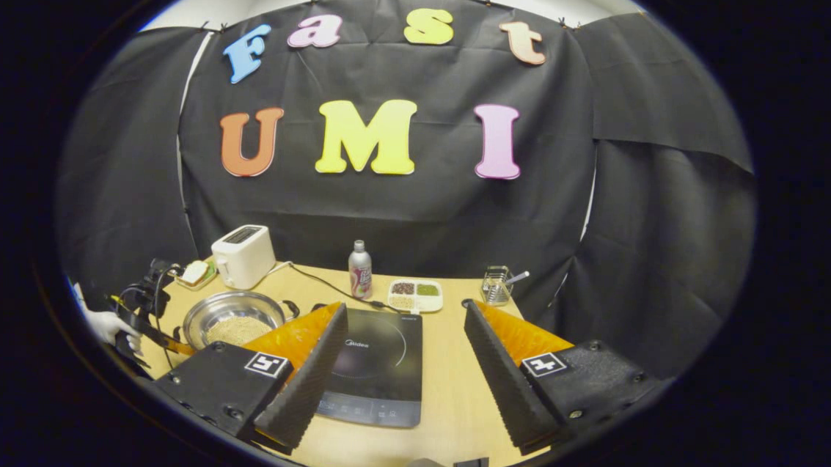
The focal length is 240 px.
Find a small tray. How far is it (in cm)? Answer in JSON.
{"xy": [410, 299], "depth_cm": 64.8}
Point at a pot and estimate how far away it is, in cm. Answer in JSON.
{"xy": [230, 304], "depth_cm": 45.4}
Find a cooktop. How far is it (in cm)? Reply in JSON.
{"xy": [374, 383], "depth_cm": 31.3}
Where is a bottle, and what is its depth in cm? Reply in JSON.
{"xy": [361, 262], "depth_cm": 62.1}
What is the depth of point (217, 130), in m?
0.74
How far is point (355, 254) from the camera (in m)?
0.63
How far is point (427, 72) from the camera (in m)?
0.71
